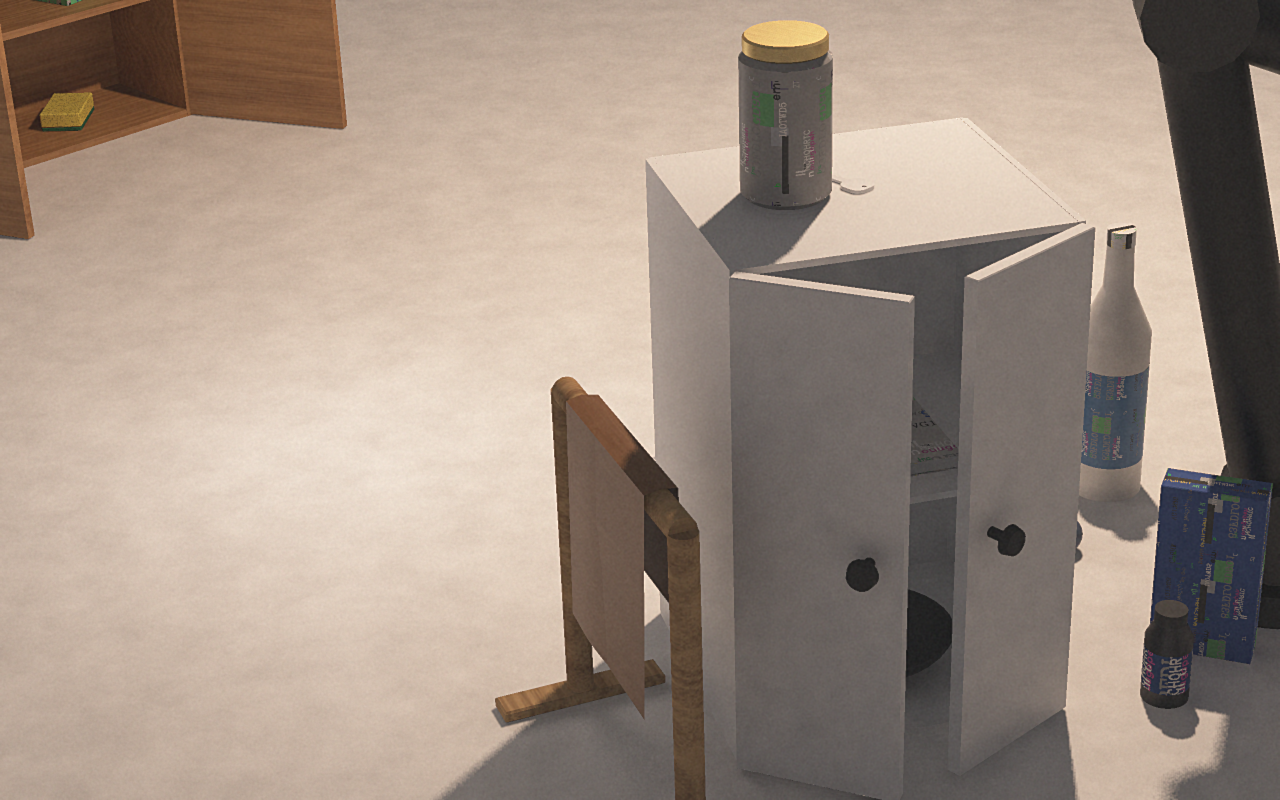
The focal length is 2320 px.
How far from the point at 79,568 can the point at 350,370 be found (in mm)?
507

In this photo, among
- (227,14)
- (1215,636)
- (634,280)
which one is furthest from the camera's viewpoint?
(227,14)

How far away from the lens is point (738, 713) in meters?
2.051

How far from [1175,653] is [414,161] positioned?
1669 mm

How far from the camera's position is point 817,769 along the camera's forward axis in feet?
6.708

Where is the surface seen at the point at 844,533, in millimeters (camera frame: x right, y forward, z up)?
(169, 1925, -111)

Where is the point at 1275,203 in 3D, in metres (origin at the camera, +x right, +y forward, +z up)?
(0.875, 3.199, 0.270)

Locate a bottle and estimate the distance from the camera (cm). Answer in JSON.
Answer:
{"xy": [1115, 378], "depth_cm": 241.8}

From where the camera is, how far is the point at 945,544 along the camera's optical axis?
237.1 cm

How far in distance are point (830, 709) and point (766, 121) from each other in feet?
1.668

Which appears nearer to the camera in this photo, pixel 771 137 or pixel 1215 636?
pixel 771 137

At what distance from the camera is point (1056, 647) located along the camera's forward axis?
210.2cm

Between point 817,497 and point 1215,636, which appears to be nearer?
point 817,497

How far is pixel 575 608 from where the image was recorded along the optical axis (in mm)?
2082

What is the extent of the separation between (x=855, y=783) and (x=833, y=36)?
2.094 m

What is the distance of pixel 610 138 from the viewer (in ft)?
11.499

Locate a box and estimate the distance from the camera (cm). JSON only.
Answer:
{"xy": [1213, 558], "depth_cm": 216.8}

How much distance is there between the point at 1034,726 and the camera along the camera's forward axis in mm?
2120

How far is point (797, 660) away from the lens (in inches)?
78.77
